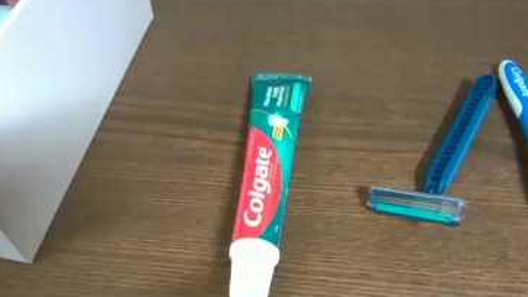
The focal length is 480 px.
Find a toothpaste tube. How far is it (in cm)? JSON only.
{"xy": [278, 89], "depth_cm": 25.9}
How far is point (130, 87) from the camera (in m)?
0.285
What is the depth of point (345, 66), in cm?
29.0
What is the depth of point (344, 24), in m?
0.314
